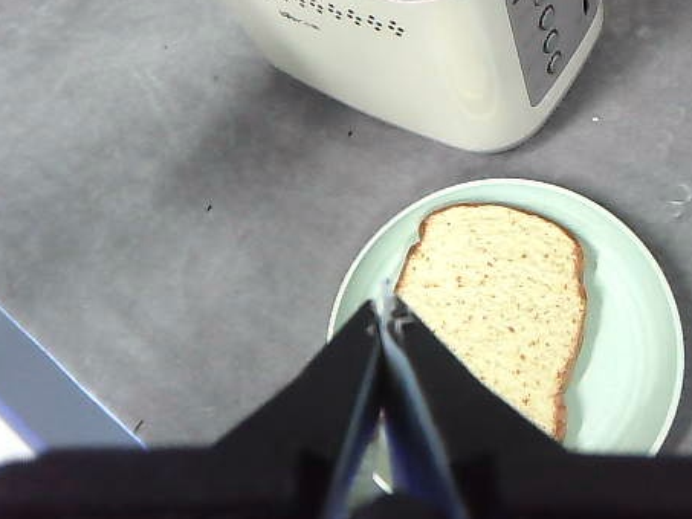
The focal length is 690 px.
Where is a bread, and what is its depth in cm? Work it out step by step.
Location: (492, 270)
Edges: (422, 221), (578, 351)
Span in the image = sqrt((578 - 422)^2 + (351 - 221)^2) = 203 px
Actual span ≈ 12.1 cm
Distance from the camera = focal length * actual span / span in the image = 690 * 12.1 / 203 = 41.1 cm
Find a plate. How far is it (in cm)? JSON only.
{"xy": [625, 385], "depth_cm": 37.7}
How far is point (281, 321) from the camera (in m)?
0.464
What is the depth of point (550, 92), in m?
0.429
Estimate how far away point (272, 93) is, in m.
0.556
